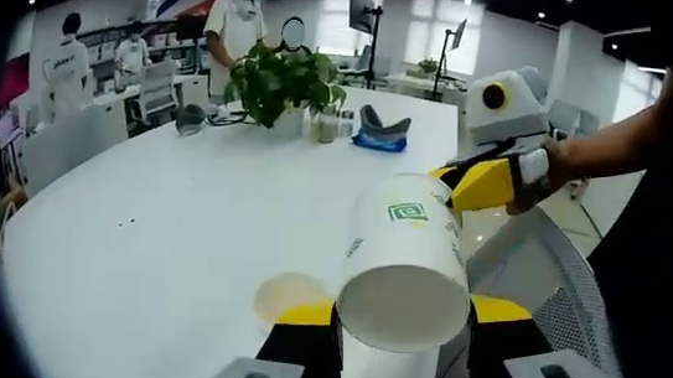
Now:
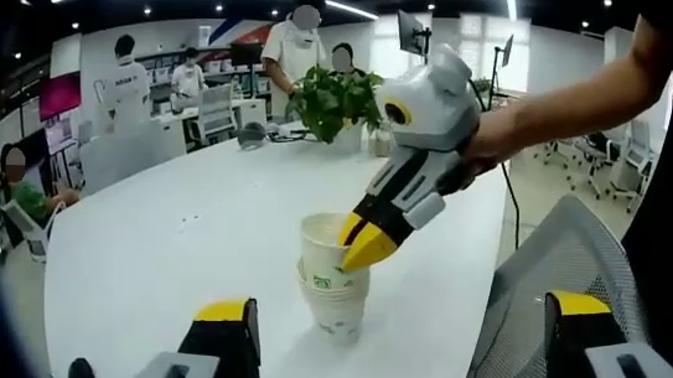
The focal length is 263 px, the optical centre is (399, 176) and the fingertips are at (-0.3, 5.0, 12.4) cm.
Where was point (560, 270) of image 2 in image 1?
[519, 281]
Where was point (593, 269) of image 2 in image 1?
[554, 281]
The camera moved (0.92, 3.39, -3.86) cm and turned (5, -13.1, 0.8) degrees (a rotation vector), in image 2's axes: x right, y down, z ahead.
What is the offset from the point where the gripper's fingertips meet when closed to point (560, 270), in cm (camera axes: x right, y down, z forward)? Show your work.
In image 1: (519, 281)
Lens distortion: large, but it has little effect on this depth
With the camera's turn undone = (519, 281) rotated by (-5, 13.1, -0.8) degrees = (612, 325)
Shift in y = 325 − 270 = 55 px
Pixels from centre = 325 − 176 = 149 px
Depth = (focal length × move down − pixels from centre × move ahead) ÷ shift = (263 × 3.39 − 149 × (-3.86)) ÷ 55 = (891.57 − (-575.14)) ÷ 55 = 1466.71 ÷ 55 = 26.7 cm
Right of the camera ≈ 20.1 cm
Down from the camera ≈ 11.7 cm
Offset = (right, down, depth) − fingertips = (20.1, 11.7, 26.7) − (-0.3, 5.0, 12.4) = (20.4, 6.7, 14.3) cm
Between the fingers? no
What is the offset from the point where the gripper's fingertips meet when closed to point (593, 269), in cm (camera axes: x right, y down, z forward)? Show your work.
In image 1: (554, 281)
Lens distortion: too large to triangulate
Depth by eye ≈ 21.7 cm
Right of the camera ≈ 21.3 cm
Down from the camera ≈ 10.2 cm
Offset = (right, down, depth) − fingertips = (21.3, 10.2, 21.7) − (-0.3, 5.0, 12.4) = (21.6, 5.2, 9.3) cm
Between the fingers? no
